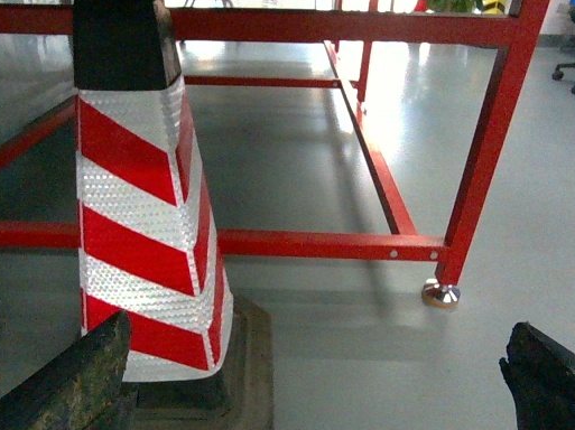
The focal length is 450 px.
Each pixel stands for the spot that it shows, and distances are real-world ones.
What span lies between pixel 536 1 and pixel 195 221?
0.582 metres

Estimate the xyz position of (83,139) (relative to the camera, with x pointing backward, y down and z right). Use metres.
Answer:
(-0.507, -0.087, -0.235)

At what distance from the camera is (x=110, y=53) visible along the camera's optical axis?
18.79 inches

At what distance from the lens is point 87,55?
476 mm

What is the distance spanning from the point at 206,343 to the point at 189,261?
0.449 feet

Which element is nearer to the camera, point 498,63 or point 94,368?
point 94,368

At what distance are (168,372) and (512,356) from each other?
62.7cm

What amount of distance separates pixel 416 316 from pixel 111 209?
2.189ft

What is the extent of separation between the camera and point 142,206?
0.544m

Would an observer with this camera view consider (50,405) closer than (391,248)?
Yes

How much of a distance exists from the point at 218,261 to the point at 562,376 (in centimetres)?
63.8

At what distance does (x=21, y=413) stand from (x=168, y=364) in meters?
0.622

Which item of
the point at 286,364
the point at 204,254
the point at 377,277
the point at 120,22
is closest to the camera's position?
the point at 120,22

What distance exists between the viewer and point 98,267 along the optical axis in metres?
0.573

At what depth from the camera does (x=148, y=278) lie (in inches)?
22.95

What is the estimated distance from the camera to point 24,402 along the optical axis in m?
0.066

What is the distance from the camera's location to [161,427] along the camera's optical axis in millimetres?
664

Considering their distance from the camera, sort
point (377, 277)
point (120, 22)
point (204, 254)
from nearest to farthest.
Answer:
point (120, 22) → point (204, 254) → point (377, 277)

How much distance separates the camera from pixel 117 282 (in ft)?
1.914

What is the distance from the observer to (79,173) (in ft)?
1.728

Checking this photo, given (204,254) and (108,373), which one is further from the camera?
(204,254)

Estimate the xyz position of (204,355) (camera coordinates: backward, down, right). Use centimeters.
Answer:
(-64.2, 20.5, -12.1)

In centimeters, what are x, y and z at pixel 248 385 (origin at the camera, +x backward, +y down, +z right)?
(-74.1, 28.6, -6.6)
